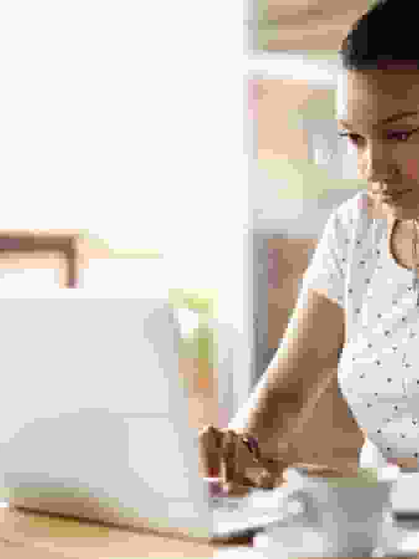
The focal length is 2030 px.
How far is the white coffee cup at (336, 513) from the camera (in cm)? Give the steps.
Opposite edges: (266, 529), (383, 529)
True size ~ 10.3 cm
Size in the image = 383 - 266 = 117 px
Distance = focal length * true size / size in the image = 2030 * 10.3 / 117 = 178.7 cm
